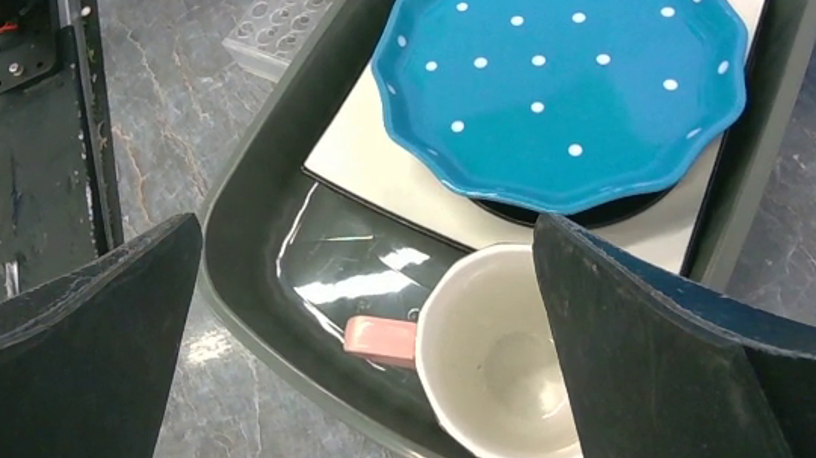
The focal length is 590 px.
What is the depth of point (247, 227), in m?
0.360
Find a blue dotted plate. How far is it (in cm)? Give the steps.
Pixel: (559, 67)
Edge pixels: (385, 113), (740, 19)
Apparent size = sqrt((740 - 385)^2 + (113 - 19)^2) = 367 px
True size: about 19.1 cm
Depth = focal length * true size / apparent size = 590 * 19.1 / 367 = 30.7 cm
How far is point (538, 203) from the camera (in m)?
0.284
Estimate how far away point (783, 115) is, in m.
0.283
